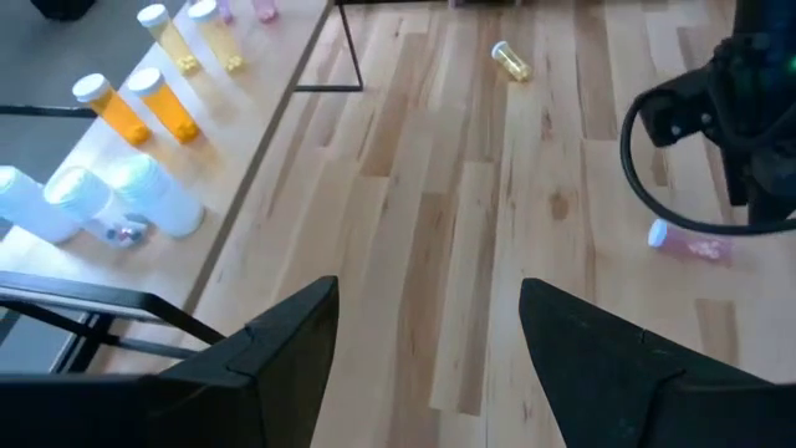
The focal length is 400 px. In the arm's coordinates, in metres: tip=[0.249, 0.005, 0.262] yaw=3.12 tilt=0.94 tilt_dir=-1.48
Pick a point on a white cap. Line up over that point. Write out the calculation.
White cap: pixel (92, 86)
Spot straight below the gripper: (465, 429)
Offset right in the picture ≈ -0.273 m
Offset up in the picture ≈ 0.229 m
Picture right, in the arm's axes = (cos(yaw), sin(yaw)) = (cos(3.12), sin(3.12)) = (-1.000, 0.022)
Picture up, in the arm's axes = (-sin(yaw), cos(yaw)) = (-0.022, -1.000)
Move = offset right · picture right + offset up · picture up = -0.273 · (-1.000, 0.022) + 0.229 · (-0.022, -1.000) = (0.268, -0.235) m
Goal = tip + move = (0.249, 0.005) + (0.268, -0.235) = (0.517, -0.230) m
Length of the move = √(0.268² + (-0.235)²) = 0.356 m
Already lined up (within 0.02 m)? 0.356 ≥ 0.02, so no
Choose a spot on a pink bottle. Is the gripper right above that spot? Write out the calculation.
Pink bottle: pixel (687, 244)
Spot straight below the gripper: (465, 429)
Offset right in the picture ≈ 0.232 m
Offset up in the picture ≈ 0.158 m
Picture right, in the arm's axes = (cos(yaw), sin(yaw)) = (cos(3.12), sin(3.12)) = (-1.000, 0.022)
Picture up, in the arm's axes = (-sin(yaw), cos(yaw)) = (-0.022, -1.000)
Move = offset right · picture right + offset up · picture up = 0.232 · (-1.000, 0.022) + 0.158 · (-0.022, -1.000) = (-0.235, -0.153) m
Goal = tip + move = (0.249, 0.005) + (-0.235, -0.153) = (0.014, -0.148) m
Length of the move = √((-0.235)² + (-0.153)²) = 0.280 m
Lined up (within 0.02 m)? 0.280 ≥ 0.02, so no
